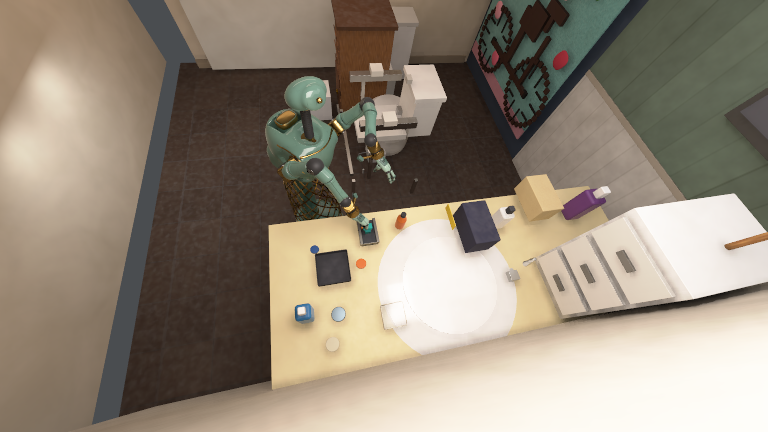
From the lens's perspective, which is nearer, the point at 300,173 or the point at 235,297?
the point at 300,173

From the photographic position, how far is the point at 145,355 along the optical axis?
6.094 ft

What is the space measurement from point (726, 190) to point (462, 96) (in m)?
2.50

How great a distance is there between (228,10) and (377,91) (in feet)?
5.18

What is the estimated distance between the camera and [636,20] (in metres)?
1.71

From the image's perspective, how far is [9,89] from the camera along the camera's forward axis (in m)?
1.46

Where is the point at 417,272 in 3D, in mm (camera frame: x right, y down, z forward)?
(167, 281, 1364)

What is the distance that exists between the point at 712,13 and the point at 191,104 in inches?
154.83

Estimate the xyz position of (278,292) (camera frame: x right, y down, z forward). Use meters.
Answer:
(-0.493, 0.357, 1.280)

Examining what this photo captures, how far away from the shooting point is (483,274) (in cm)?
139.9

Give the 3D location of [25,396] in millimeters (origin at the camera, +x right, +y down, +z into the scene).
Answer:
(-1771, 892, 1354)

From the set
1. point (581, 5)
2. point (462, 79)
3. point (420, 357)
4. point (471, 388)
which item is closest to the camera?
point (471, 388)

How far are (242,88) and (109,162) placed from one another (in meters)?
1.47

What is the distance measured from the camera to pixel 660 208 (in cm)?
98.6

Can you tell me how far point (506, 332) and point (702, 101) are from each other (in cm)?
161.7

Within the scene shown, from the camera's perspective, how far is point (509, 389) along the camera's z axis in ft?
1.14

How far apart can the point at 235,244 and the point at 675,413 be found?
2.51 meters

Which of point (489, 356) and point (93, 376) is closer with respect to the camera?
point (489, 356)

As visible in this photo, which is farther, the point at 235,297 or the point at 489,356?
the point at 235,297

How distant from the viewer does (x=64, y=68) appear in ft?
5.88

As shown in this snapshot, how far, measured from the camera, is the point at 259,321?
2.03 metres

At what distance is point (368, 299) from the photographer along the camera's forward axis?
1.31m

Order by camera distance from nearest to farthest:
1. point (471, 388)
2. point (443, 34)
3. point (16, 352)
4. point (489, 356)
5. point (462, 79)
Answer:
point (471, 388) → point (489, 356) → point (16, 352) → point (443, 34) → point (462, 79)
